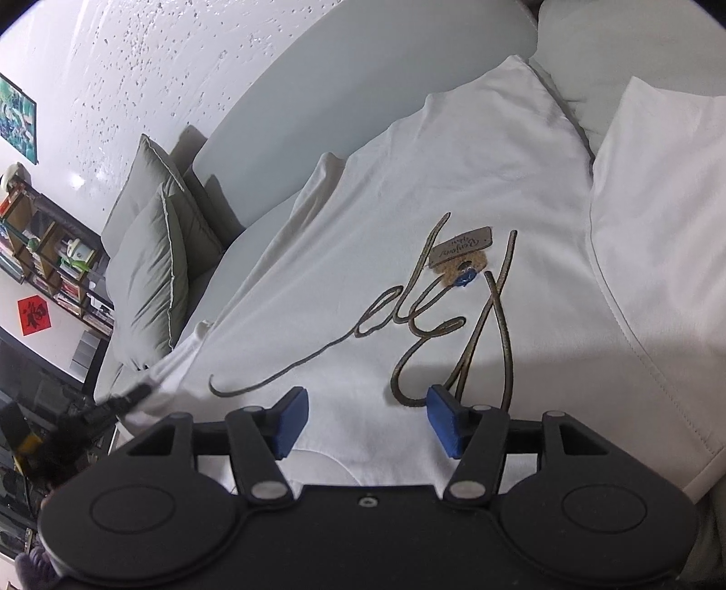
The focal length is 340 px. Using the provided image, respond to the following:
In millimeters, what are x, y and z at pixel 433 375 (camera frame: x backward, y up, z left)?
(-170, -31, -33)

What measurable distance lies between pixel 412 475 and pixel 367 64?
0.56 m

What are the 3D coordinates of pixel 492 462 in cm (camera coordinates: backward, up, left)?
(-6.5, -3.3, -2.7)

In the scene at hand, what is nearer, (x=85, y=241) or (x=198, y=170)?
(x=198, y=170)

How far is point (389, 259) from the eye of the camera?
10.77 inches

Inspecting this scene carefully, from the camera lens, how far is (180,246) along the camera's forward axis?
2.417 ft

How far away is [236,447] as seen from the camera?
0.07 metres

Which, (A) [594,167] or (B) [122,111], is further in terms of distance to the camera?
(B) [122,111]

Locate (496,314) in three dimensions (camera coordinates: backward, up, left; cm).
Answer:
(-16.7, 0.0, -6.6)

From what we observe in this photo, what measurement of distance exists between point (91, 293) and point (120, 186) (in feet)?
2.72

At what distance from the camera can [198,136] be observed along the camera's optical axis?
788 millimetres

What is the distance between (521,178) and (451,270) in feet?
0.33

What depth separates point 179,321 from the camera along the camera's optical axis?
719mm

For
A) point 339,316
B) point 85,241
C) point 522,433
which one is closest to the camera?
point 522,433

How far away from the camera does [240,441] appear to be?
74 mm

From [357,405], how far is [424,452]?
0.06 m

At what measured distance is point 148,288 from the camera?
0.71 metres

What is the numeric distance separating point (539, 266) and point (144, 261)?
875 millimetres

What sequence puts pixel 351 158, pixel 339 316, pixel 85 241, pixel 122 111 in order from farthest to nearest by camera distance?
pixel 85 241, pixel 122 111, pixel 351 158, pixel 339 316

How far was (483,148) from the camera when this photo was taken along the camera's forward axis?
0.919 feet

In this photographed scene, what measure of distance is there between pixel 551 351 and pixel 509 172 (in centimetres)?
16.9

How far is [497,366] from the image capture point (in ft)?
0.49

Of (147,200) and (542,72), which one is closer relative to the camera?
(542,72)
